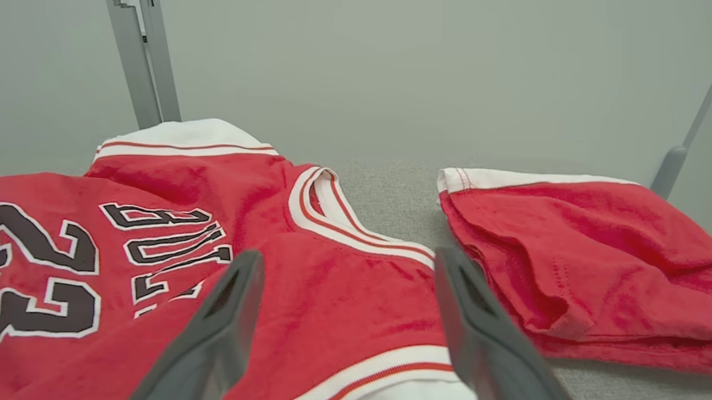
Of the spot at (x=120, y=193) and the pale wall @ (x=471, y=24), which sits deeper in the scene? The pale wall @ (x=471, y=24)
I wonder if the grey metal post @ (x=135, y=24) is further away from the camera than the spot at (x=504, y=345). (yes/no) Yes
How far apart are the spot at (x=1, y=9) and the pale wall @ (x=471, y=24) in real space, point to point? 0.719 m
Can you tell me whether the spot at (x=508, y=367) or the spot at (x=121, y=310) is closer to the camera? The spot at (x=508, y=367)
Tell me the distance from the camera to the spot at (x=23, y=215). 0.232 m
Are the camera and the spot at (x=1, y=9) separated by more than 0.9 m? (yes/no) No
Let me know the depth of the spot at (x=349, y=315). 0.222 m
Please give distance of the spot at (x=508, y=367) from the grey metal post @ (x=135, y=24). 0.739 m
